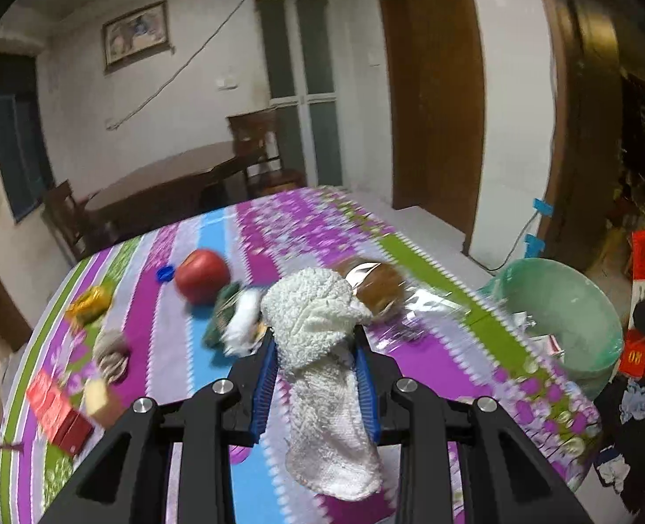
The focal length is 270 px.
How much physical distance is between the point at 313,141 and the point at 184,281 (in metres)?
2.41

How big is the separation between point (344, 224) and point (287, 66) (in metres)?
2.24

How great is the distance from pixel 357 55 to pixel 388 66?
510mm

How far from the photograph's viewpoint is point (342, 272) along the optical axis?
301 mm

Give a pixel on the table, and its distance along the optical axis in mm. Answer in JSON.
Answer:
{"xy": [182, 359], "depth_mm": 261}

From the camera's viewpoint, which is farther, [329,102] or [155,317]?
[329,102]

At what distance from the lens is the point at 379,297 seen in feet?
0.91

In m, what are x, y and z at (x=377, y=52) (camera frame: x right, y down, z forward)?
(0.452, -1.704, 1.669)

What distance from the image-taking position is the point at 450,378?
0.21 m

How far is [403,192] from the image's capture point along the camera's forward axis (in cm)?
222.8

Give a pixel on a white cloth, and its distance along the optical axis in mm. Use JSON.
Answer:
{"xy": [322, 359], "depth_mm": 99}

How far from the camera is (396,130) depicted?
1.90 metres

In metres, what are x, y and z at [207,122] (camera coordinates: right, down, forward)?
(-0.952, -1.177, 1.891)

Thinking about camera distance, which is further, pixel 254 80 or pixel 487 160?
pixel 254 80

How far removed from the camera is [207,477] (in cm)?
4.1

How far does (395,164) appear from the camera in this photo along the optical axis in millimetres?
2069

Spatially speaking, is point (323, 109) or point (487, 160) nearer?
point (487, 160)

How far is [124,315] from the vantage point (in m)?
0.33

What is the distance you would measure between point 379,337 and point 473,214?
1528mm
